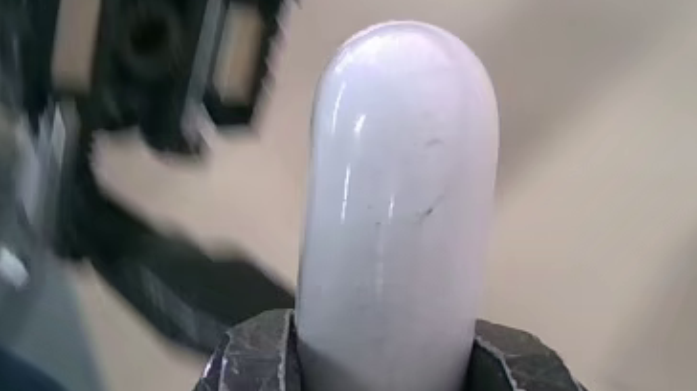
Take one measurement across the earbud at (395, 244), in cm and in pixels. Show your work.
Actual size ≈ 2.0 cm
Edge pixels: (305, 236), (486, 252)
Size in the image = √((486 - 305)² + (252 - 236)²) = 182 px
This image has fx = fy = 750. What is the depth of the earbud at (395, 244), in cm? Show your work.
Distance from the camera = focal length × actual size / size in the image = 750 × 2.0 / 182 = 8.2 cm
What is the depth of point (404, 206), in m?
0.08
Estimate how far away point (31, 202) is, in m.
0.15
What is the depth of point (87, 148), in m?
0.15
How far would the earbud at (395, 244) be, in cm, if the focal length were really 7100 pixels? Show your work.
Distance from the camera = focal length × actual size / size in the image = 7100 × 2.0 / 182 = 78.0 cm
